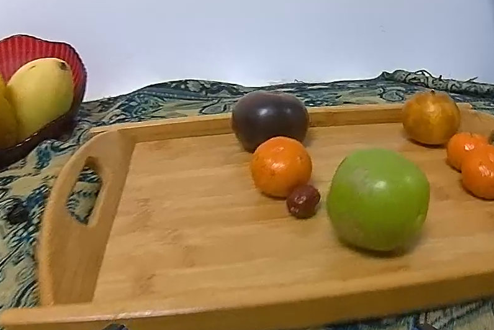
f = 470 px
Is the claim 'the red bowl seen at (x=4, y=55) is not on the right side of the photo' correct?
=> yes
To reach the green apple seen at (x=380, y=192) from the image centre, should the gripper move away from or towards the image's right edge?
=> towards
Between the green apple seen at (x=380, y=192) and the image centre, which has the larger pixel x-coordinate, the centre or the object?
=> the object
